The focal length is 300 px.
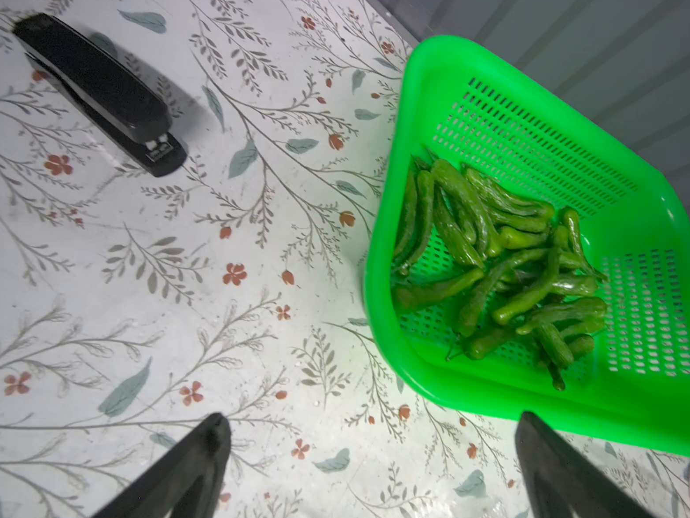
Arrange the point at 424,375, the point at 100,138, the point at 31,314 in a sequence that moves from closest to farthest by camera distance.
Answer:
1. the point at 424,375
2. the point at 31,314
3. the point at 100,138

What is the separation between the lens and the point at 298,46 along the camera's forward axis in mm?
299

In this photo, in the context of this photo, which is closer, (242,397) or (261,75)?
(242,397)

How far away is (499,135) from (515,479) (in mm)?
313

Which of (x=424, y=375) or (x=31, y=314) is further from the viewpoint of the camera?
(x=31, y=314)

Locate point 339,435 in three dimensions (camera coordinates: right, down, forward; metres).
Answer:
(-0.003, 0.126, 0.227)

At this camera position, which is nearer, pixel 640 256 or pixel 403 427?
pixel 403 427

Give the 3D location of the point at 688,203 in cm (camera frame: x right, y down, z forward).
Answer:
(44.4, -6.7, 34.5)

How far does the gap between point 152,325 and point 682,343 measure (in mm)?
479

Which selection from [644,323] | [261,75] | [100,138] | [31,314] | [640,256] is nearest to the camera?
[31,314]

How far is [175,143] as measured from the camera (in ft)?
0.761

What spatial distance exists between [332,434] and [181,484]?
6.64 inches

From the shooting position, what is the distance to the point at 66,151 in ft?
0.709

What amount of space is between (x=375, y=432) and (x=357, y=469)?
27 mm

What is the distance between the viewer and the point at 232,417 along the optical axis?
20.9cm

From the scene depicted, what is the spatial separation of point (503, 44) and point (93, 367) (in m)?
0.479

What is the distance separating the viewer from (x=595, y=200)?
0.334 meters

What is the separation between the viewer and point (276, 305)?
0.235 metres

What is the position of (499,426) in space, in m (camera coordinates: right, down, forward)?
(0.150, 0.151, 0.273)

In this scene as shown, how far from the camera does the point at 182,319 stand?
214mm

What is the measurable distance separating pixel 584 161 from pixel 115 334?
0.435 metres

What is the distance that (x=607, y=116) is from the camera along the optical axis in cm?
32.9

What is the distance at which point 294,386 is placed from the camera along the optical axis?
0.225 metres
